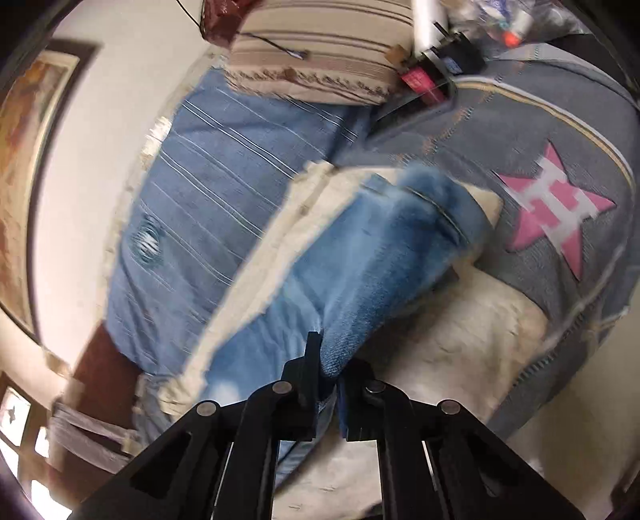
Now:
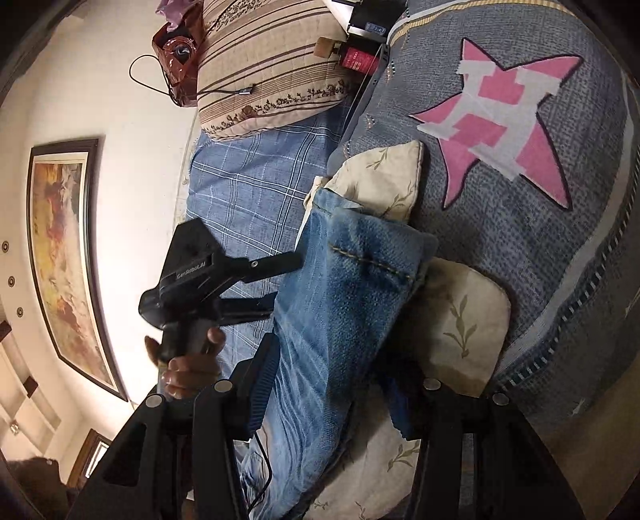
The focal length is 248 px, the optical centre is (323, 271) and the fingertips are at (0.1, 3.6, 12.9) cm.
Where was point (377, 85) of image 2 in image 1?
[441, 116]
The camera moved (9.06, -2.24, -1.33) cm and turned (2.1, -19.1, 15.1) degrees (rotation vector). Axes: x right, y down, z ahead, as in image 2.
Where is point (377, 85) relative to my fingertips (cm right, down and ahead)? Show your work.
Same point in image 1: (441, 116)
Lens distortion: too large to triangulate
Depth by eye ≈ 17.6 cm
Right of the camera ≈ 5.0 cm
Down from the camera ≈ -17.2 cm
From the fingertips = (right, down, depth) − fingertips = (5.0, -17.2, 17.6) − (0.1, 3.6, 12.9) = (4.9, -20.8, 4.7) cm
Between the fingers? no
